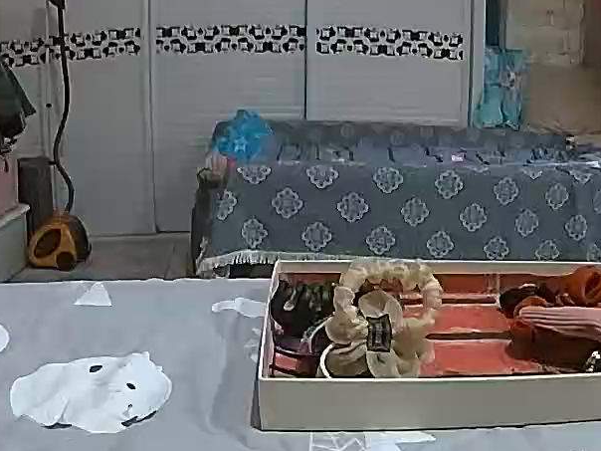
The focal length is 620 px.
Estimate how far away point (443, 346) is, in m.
0.464
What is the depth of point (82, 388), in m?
0.398
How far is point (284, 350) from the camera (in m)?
0.436
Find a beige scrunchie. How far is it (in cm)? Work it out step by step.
Location: (349, 329)
Edges: (332, 317), (436, 320)
Size in pixels = √((436 − 332)² + (320 − 317)²) = 104 px
Physical size ≈ 6.5 cm
Distance = focal length × physical size ÷ size in pixels = 620 × 6.5 ÷ 104 = 38.8 cm
